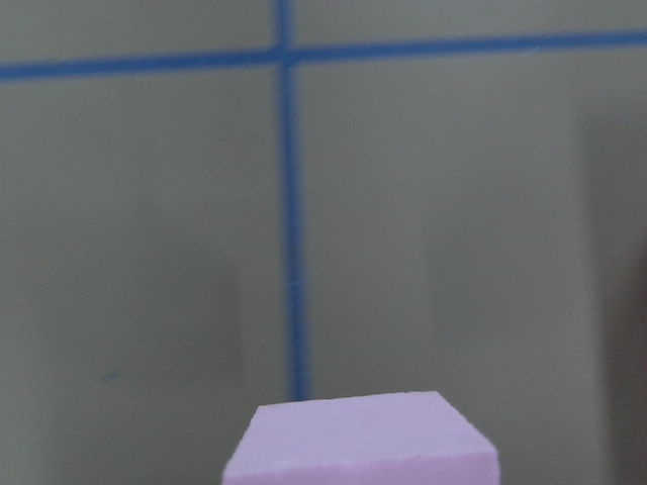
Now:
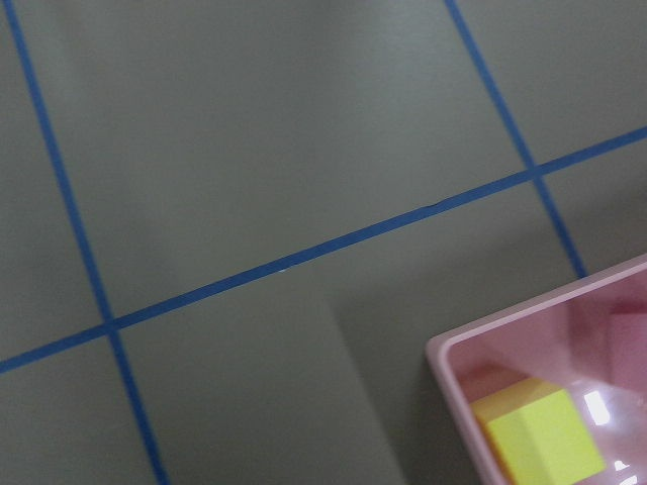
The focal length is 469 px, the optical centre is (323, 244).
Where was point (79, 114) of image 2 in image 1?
out of view
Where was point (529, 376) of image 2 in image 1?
out of view
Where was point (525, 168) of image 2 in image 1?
out of view
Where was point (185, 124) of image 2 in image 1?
out of view
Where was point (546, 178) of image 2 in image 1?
out of view
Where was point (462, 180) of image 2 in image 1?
out of view
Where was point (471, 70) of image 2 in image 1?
out of view
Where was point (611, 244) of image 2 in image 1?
out of view
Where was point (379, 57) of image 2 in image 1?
out of view
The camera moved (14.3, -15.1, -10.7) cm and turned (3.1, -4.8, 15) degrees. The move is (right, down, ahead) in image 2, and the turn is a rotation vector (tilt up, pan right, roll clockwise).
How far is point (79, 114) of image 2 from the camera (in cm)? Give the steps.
Match in image 1: out of view, so can't triangulate
Depth by eye ≈ 43.4 cm
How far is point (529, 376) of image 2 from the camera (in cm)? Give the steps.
Match in image 1: out of view, so can't triangulate
Depth by eye ≈ 39.4 cm
